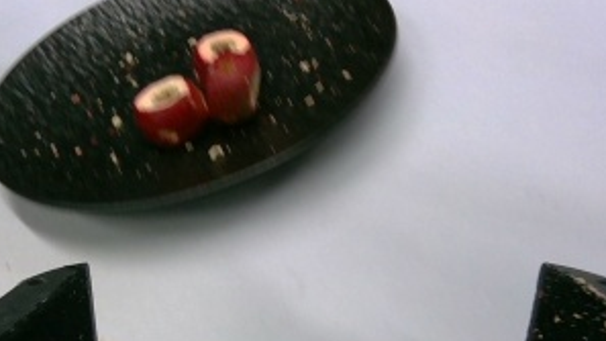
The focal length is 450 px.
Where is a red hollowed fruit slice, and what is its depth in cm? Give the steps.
Location: (172, 111)
Opposite edges: (138, 127), (202, 95)
Apparent size = √((202 − 138)² + (127 − 95)²) = 72 px
True size ≈ 3.0 cm
Depth = focal length × true size / apparent size = 450 × 3.0 / 72 = 18.8 cm
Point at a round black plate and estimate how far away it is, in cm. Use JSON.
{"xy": [70, 156], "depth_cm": 19.8}
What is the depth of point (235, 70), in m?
0.177
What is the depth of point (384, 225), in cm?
15.9
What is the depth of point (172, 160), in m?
0.183
